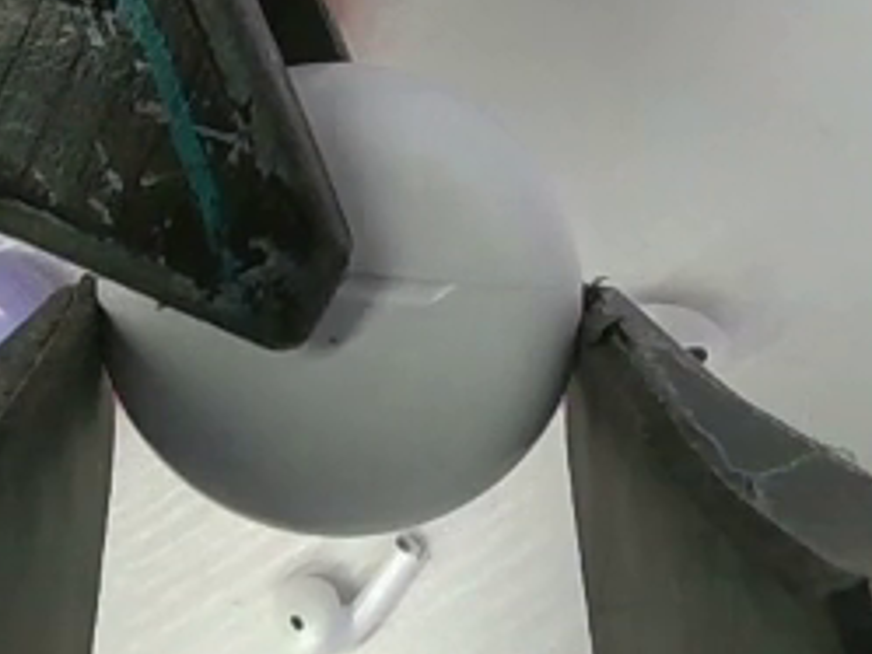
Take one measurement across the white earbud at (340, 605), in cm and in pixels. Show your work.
Real size ~ 2.9 cm
Opposite edges: (281, 628), (415, 578)
Apparent size = sqrt((415 - 281)**2 + (628 - 578)**2) = 143 px
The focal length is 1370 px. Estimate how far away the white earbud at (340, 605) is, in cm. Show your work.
Distance = focal length * real size / apparent size = 1370 * 2.9 / 143 = 27.8 cm
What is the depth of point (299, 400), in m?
0.129
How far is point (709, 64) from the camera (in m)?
0.268
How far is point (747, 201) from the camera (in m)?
0.265
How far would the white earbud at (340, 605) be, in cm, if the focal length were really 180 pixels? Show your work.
Distance = focal length * real size / apparent size = 180 * 2.9 / 143 = 3.7 cm
